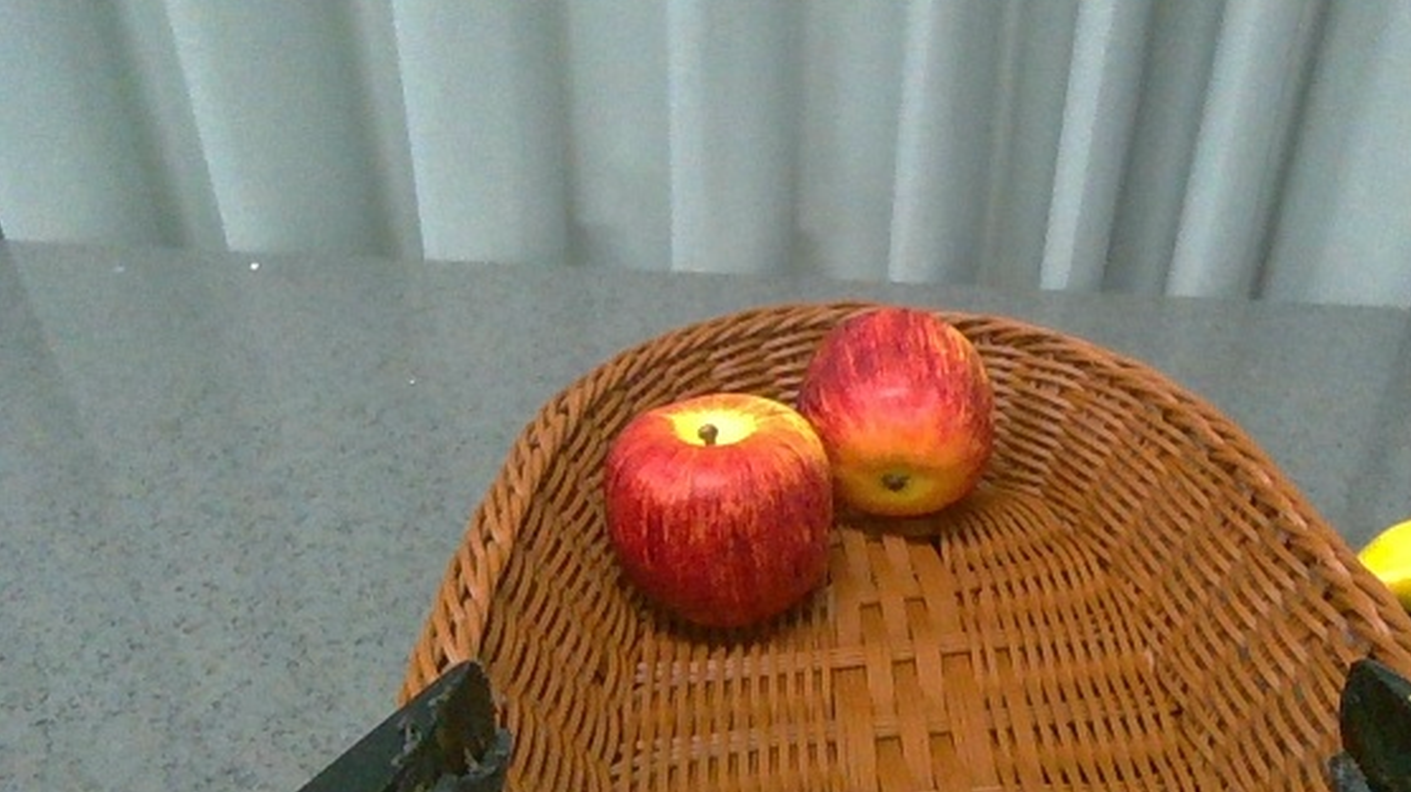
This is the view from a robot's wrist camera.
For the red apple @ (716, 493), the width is 7 centimeters.
